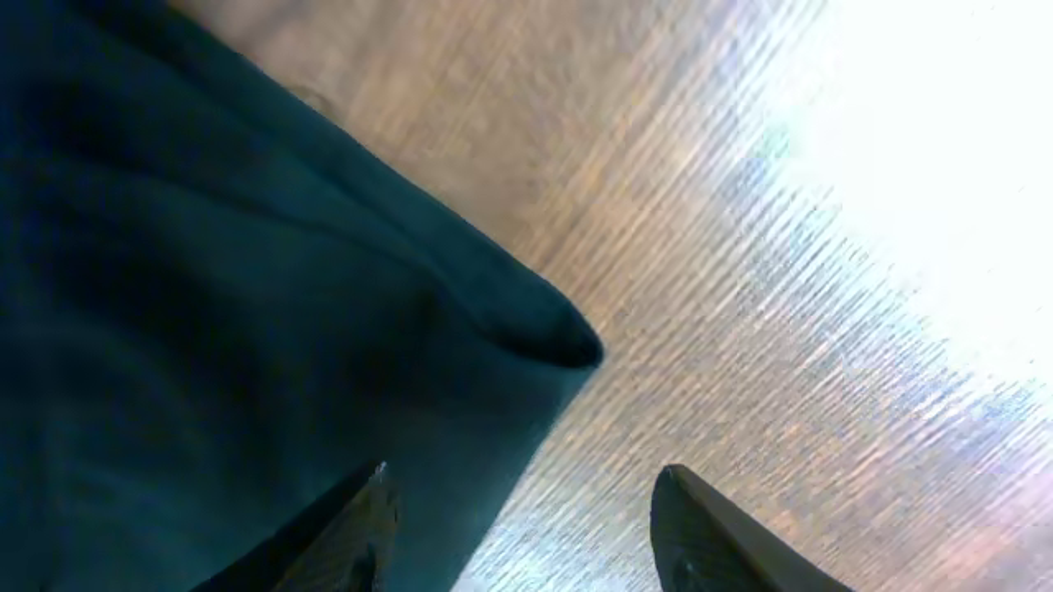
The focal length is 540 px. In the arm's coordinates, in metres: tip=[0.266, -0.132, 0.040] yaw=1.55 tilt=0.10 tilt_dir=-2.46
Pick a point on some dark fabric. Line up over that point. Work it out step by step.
Dark fabric: at (272, 328)
Spot straight below the gripper: (534, 361)
Gap right in the image: about -0.071 m
Gap up in the image: about 0.007 m
Image right, in the arm's axes = (cos(yaw), sin(yaw)) = (cos(1.55), sin(1.55)) = (0.021, 1.000)
Image up, in the arm's axes = (-sin(yaw), cos(yaw)) = (-1.000, 0.021)
Move = gap right * image right + gap up * image up = -0.071 * (0.021, 1.000) + 0.007 * (-1.000, 0.021) = (-0.008, -0.071) m
Target = tip + move = (0.266, -0.132) + (-0.008, -0.071) = (0.258, -0.203) m
Distance to move = sqrt((-0.008)^2 + (-0.071)^2) = 0.071 m
Lined up before the move (within 0.02 m)? 0.071 >= 0.02, so no
